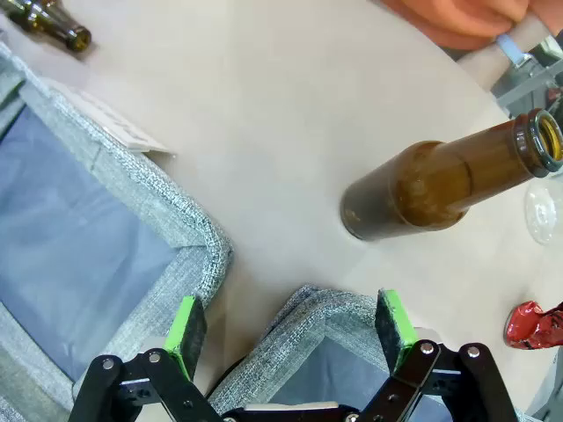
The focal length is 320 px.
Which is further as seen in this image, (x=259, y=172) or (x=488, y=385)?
(x=259, y=172)

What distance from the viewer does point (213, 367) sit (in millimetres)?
241

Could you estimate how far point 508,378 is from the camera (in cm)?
28.2

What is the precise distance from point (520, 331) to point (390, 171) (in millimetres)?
269

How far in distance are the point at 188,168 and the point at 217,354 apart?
15.8 cm

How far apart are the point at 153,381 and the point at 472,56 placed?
18.00 inches

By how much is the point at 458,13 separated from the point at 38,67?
0.473 meters

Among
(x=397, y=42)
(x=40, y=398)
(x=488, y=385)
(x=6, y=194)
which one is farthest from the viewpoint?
(x=397, y=42)

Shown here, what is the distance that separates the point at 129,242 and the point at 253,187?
11.4 centimetres

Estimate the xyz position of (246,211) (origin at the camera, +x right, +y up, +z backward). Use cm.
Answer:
(-2.9, 0.4, -26.3)

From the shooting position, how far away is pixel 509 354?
286 mm

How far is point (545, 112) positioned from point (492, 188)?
0.047 m

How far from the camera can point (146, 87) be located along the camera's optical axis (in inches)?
10.39

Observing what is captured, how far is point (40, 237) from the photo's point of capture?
0.735ft

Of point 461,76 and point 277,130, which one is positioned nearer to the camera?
point 277,130

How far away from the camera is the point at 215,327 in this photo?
0.809 feet

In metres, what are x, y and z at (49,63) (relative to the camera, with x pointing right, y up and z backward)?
(-0.251, 0.166, -0.251)

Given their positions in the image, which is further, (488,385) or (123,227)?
(123,227)

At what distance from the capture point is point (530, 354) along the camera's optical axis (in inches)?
11.50

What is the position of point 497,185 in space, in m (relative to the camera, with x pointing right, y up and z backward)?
(0.102, 0.015, -0.127)

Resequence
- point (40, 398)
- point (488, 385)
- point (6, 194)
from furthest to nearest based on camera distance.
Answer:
1. point (6, 194)
2. point (40, 398)
3. point (488, 385)

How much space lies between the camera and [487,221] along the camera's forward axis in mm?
300

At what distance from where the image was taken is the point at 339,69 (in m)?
0.295
